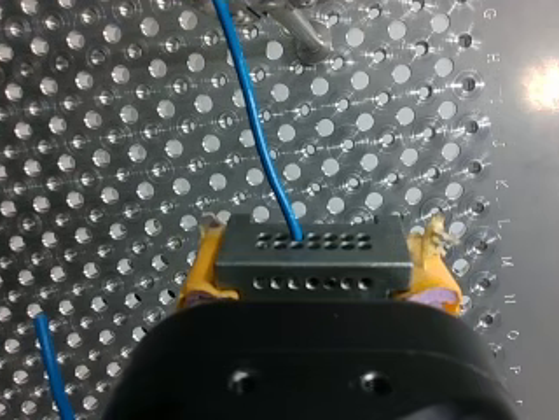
From the viewpoint of this shot, is the perforated metal table at pixel (74, 132) under 12 centimeters away?
No.
How far back from the lens is point (540, 18)?
Close to 23.6 centimeters.
the depth at point (240, 144)?
Maybe 27.1 centimeters.
How far is point (483, 86) located from the perforated metal table at pixel (74, 132)?
They're about 20.9 centimeters apart.
What's the distance from my viewpoint to point (483, 86)?
It's roughly 24.6 centimeters from the lens.
Compute the norm of the vector from point (240, 144) to point (416, 200).
9.5 centimeters
Range to point (280, 42)?
25.8 centimeters from the camera.
